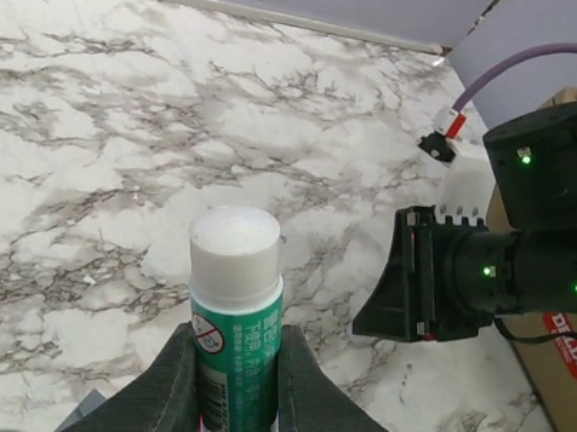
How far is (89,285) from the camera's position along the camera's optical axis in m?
0.39

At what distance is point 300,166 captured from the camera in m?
0.58

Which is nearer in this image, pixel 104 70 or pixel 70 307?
pixel 70 307

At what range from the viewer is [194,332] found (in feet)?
0.39

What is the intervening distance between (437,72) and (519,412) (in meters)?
0.52

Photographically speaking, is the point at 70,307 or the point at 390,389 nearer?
the point at 70,307

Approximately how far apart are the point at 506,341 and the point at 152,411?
0.60m

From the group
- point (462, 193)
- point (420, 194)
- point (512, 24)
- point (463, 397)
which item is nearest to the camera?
point (462, 193)

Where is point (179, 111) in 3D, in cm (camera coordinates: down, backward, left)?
(-9.6, -52.7, 10.2)

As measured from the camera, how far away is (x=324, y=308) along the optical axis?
0.50m

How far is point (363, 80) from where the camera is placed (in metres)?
0.73

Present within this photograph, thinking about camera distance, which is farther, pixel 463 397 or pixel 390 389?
pixel 463 397

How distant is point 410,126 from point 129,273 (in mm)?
460

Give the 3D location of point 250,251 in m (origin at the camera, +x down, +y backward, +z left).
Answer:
(0.007, -0.103, 0.007)

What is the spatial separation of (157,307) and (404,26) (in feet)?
2.07

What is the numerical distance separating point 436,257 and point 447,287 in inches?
0.90

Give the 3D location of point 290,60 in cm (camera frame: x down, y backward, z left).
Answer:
(-17.9, -66.9, -0.2)

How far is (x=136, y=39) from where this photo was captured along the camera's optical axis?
0.55 m

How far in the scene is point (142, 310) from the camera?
1.311 ft

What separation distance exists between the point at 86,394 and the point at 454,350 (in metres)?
0.37

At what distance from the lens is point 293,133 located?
602 millimetres

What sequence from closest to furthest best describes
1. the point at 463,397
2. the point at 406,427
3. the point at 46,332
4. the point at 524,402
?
the point at 46,332 → the point at 406,427 → the point at 463,397 → the point at 524,402

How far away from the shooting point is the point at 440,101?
0.82 meters
